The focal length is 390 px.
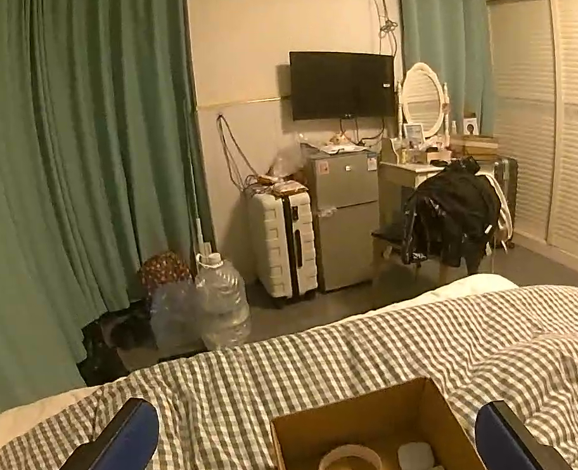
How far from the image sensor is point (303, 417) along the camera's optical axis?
17.32 inches

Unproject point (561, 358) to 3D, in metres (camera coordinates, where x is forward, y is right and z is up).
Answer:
(0.508, 0.452, -0.191)

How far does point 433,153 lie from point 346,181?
2.271 ft

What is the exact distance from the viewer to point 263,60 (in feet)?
7.220

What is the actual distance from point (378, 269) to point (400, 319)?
1331 mm

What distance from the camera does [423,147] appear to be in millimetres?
2425

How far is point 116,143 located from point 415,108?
193.5 centimetres

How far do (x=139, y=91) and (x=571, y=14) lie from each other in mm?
2799

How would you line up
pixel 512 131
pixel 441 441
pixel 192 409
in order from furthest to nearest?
pixel 512 131 > pixel 192 409 > pixel 441 441

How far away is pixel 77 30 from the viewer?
5.860 feet

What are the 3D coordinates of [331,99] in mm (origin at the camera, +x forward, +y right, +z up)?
(2336, 254, 856)

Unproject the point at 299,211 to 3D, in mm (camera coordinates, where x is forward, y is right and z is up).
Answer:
(2036, 53, 123)

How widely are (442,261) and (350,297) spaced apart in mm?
727

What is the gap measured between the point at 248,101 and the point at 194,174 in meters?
0.532

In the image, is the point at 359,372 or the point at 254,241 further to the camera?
the point at 254,241

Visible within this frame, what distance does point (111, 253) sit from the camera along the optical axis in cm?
220.9

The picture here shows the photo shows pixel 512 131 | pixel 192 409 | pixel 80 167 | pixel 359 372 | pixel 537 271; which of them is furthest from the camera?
pixel 512 131

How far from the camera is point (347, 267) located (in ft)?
7.417

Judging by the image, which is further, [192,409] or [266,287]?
[266,287]

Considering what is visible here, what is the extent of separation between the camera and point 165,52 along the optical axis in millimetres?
2033

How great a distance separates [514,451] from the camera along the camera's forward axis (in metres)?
0.072

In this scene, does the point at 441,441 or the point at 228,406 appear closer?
the point at 441,441

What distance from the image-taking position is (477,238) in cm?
148.4
